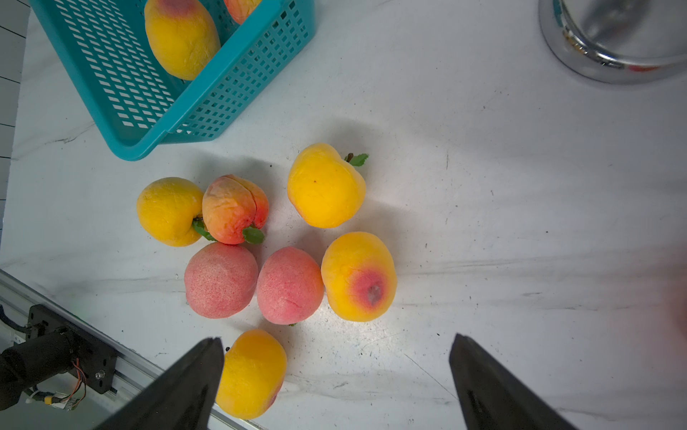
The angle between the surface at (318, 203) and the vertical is 68°.
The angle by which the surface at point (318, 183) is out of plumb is 87°.
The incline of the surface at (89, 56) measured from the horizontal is 79°.
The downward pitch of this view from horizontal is 77°.
